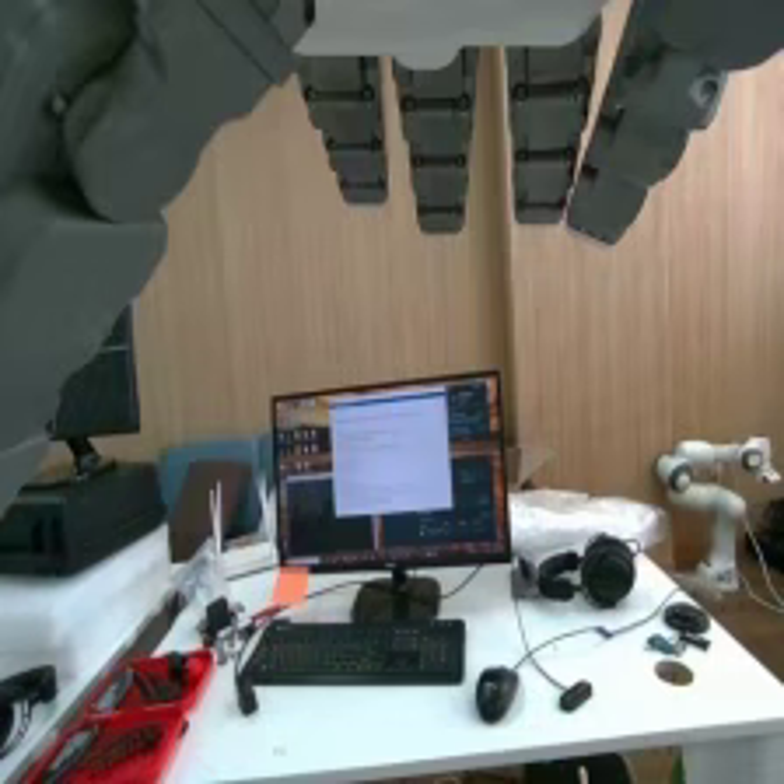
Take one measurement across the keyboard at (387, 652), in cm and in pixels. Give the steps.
Real size ≈ 43.3 cm
Endpoints: (253, 652), (463, 652)
Size in pixels = 463 − 253 = 210 px
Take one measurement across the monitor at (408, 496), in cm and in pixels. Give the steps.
Real size ≈ 52.4 cm
Endpoints: (279, 504), (506, 490)
Size in pixels = √((506 − 279)² + (504 − 490)²) = 227 px
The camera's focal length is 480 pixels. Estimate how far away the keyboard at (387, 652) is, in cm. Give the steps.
Depth = focal length × real size ÷ size in pixels = 480 × 43.3 ÷ 210 = 99.0 cm
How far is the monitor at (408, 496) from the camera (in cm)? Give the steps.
Depth = focal length × real size ÷ size in pixels = 480 × 52.4 ÷ 227 = 110.8 cm
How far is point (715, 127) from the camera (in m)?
2.418
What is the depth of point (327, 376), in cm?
267.1
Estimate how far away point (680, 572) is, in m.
2.628
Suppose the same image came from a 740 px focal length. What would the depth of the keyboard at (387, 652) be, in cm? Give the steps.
Depth = focal length × real size ÷ size in pixels = 740 × 43.3 ÷ 210 = 152.6 cm
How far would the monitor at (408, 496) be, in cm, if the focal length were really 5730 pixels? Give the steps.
Depth = focal length × real size ÷ size in pixels = 5730 × 52.4 ÷ 227 = 1322.7 cm
